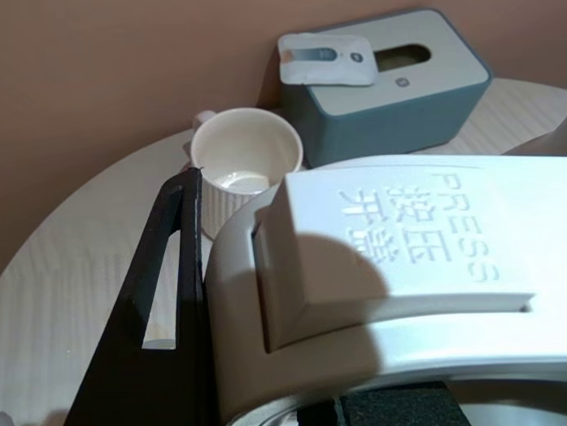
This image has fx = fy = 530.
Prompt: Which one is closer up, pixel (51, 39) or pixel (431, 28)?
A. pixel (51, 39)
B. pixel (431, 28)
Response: A

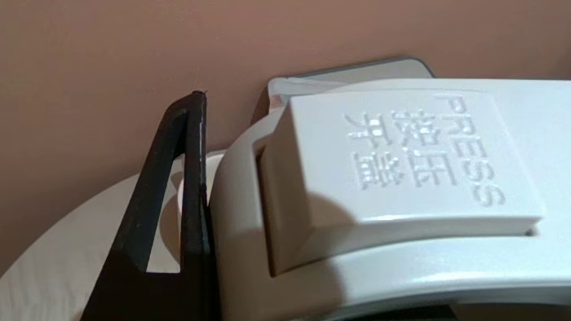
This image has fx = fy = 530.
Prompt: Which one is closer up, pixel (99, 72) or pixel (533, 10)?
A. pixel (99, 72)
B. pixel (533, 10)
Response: A

